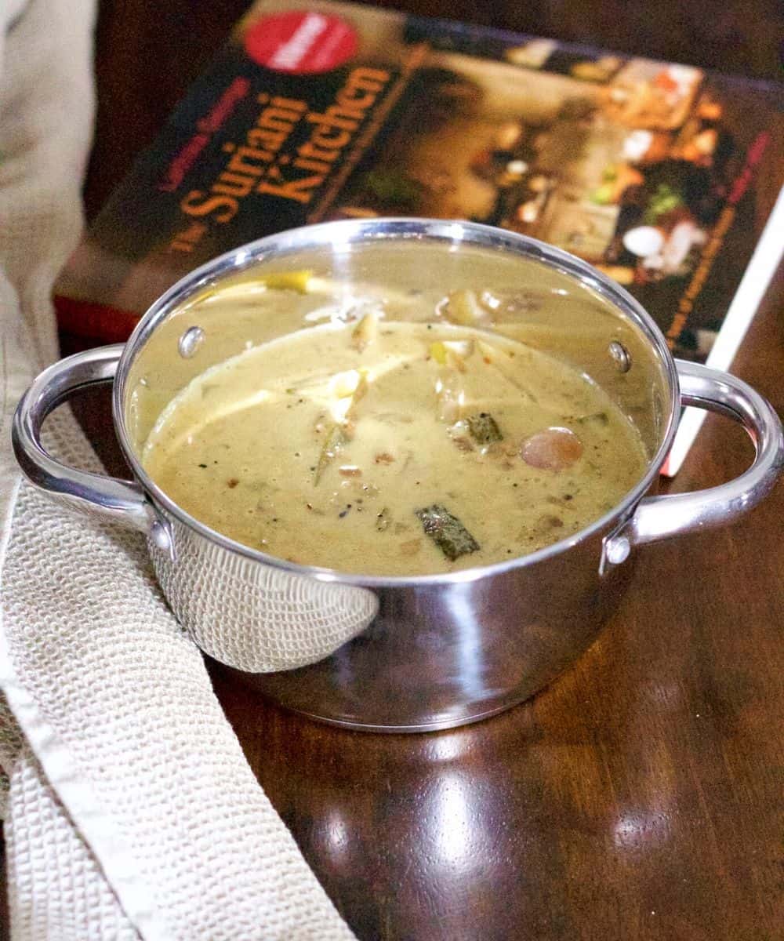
Compute the depth of the spot at pixel <357, 455> in camera coordinates. Give it in inches.
25.6 inches
How do the pot rim and the red circular sticker on book compare, which is closer to the camera?
the pot rim
How far away does the okra slice at <446, 532> sit from the point where this was shot? Give it in inches.
24.1 inches
Work out which of the spot at pixel <204, 3> and the spot at pixel <704, 277> is closer to the camera.
the spot at pixel <704, 277>
What's the 3D distance the okra slice at <446, 532> to the pot rim at <432, 235>? Give it in inches.
4.4 inches
Does the gap between the lens and the spot at pixel <648, 234> exceed 16 inches?
yes
What is the Euclidean distance between the red circular sticker on book at <300, 42> and the spot at pixel <204, 3>? Give it in inches.
4.3 inches
